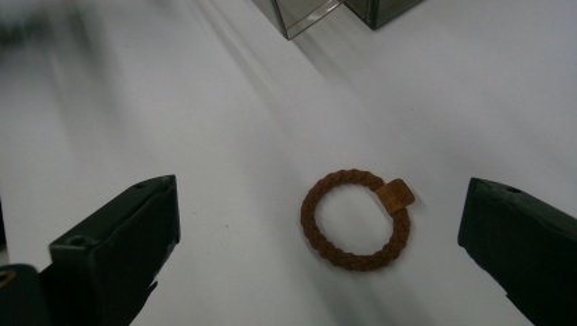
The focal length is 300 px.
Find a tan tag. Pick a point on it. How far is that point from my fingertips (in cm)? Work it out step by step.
Where the fingertips would meet: at (311, 180), depth: about 11.2 cm
Tan tag: at (395, 194), depth: about 14.7 cm
Forward = object depth - fingertip depth = 14.7 - 11.2 = 3.5 cm
Right of the fingertips: about 4.5 cm
Down from the fingertips: about 0.9 cm
Distance = sqrt(forward^2 + right^2 + down^2) = sqrt(3.5^2 + 4.5^2 + 0.9^2) = 5.8 cm
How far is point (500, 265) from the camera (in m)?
0.077
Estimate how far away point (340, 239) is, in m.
0.154
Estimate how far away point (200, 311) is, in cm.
15.4
